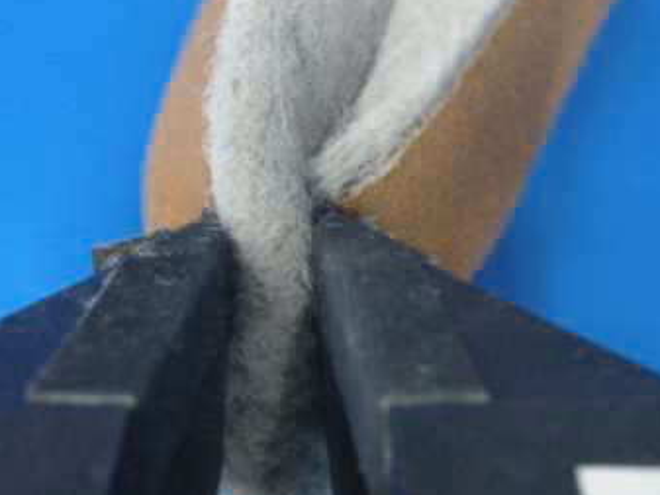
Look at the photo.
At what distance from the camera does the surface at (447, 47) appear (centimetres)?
About 16.7 centimetres
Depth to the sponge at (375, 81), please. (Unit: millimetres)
About 168 millimetres
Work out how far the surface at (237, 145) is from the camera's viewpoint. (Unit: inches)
About 6.0 inches
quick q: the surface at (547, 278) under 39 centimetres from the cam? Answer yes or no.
Yes
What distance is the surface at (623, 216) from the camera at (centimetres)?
About 19.5 centimetres
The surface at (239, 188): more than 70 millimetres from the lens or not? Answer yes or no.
Yes
